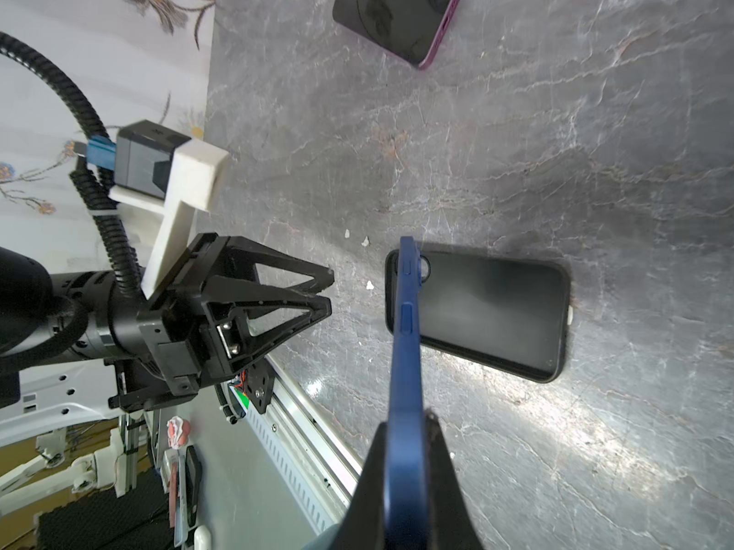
Q1. Say whether the point at (87, 349) sits closer to the lens than the point at (216, 19) does.
A1. Yes.

Q2. Does the point at (144, 275) appear deeper in the image than the point at (704, 270)?
A2. Yes.

Q3. Tell which is farther away: the point at (170, 266) or the point at (582, 177).
A3. The point at (170, 266) is more distant.

Q4. i need the depth for the point at (254, 48)
Measure in m.
A4. 0.467m, roughly.

